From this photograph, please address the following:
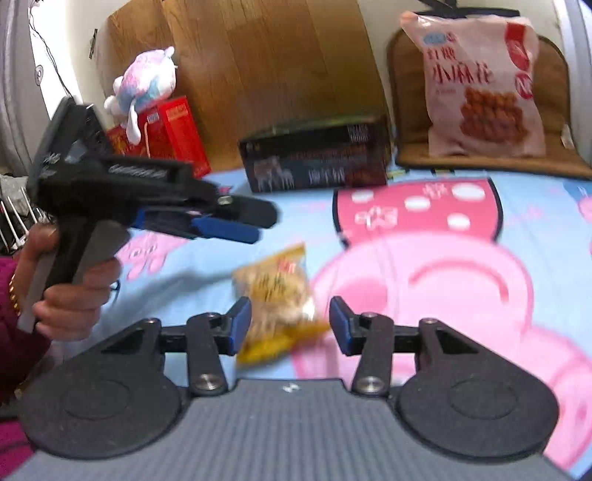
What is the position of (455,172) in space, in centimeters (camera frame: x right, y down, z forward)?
(20.7, -7.9, 29.0)

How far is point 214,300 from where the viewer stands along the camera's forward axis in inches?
8.13

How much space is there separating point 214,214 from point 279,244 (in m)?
0.10

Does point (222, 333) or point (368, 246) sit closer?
point (222, 333)

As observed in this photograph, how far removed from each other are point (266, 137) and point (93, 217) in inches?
9.54

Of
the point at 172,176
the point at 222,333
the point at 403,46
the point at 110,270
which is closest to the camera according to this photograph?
the point at 222,333

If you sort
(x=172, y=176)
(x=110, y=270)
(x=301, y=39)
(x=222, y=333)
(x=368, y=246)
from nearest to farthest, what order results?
(x=222, y=333) < (x=172, y=176) < (x=110, y=270) < (x=368, y=246) < (x=301, y=39)

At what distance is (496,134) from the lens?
0.894 ft

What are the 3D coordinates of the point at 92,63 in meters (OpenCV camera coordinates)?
(-0.604, -0.534, 0.559)

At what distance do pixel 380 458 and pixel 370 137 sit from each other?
11.70 inches

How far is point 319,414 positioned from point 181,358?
0.14 m

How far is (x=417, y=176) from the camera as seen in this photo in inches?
12.09

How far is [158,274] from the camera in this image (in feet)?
0.86

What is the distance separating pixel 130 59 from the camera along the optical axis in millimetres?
507

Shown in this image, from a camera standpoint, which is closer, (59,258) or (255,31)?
(59,258)

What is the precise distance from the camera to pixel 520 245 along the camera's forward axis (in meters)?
0.16

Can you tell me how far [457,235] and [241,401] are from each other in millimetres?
207

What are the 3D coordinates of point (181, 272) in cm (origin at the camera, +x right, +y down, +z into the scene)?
(-10.4, 3.6, 25.4)

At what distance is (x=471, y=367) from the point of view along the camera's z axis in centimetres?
5.3

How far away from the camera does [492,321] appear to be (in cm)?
12.1

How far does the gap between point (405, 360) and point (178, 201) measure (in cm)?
14.4

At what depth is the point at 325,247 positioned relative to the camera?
0.753ft

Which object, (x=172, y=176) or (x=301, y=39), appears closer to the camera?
(x=172, y=176)
